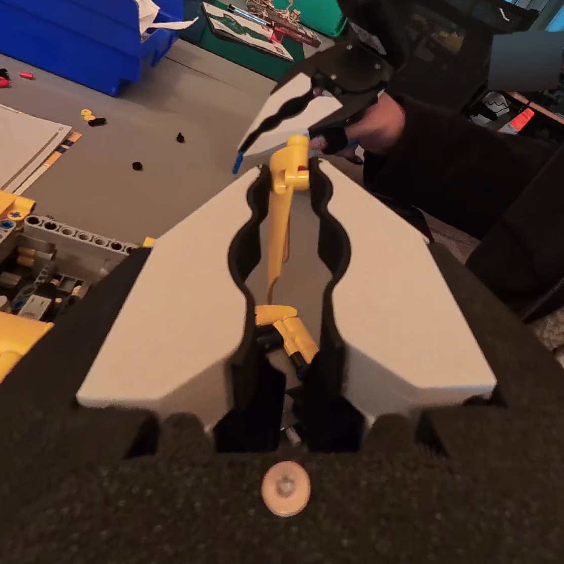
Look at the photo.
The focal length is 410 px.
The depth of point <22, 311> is 17 cm.
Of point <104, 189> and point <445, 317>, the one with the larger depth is point <104, 189>.
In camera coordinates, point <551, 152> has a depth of 40 cm.
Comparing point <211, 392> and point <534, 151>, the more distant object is point <534, 151>.
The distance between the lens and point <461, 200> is 42 cm.
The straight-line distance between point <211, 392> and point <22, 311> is 13 cm.
